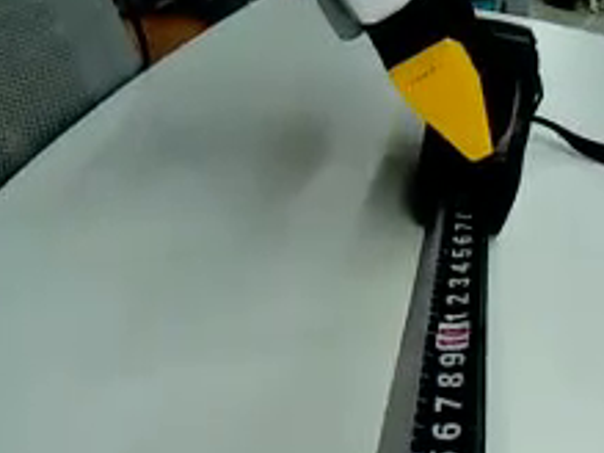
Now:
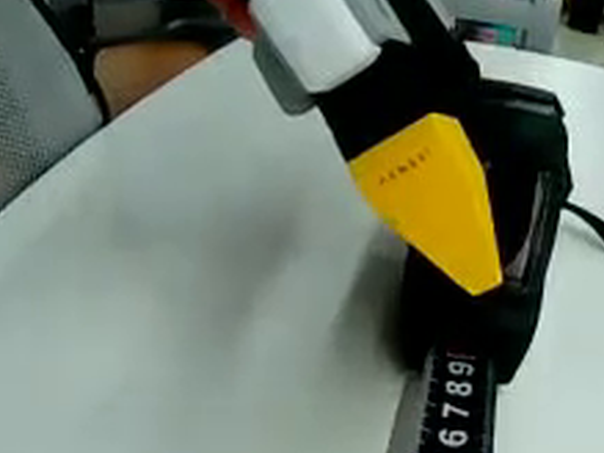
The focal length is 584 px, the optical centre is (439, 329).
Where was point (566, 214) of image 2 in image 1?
[539, 119]
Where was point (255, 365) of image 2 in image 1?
[309, 220]
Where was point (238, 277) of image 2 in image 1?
[287, 167]
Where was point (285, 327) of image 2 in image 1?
[329, 197]
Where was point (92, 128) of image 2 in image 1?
[135, 71]
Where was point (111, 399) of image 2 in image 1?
[196, 243]
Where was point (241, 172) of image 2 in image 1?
[276, 100]
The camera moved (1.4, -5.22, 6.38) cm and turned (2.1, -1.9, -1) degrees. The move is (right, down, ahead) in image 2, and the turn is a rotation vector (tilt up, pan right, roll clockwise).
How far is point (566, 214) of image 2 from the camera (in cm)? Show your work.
Match in image 1: (539, 119)
Lens distortion: too large to triangulate
Estimated depth ≈ 28.9 cm
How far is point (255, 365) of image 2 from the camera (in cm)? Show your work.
Match in image 1: (309, 220)
Lens distortion: too large to triangulate
Estimated depth ≈ 19.0 cm
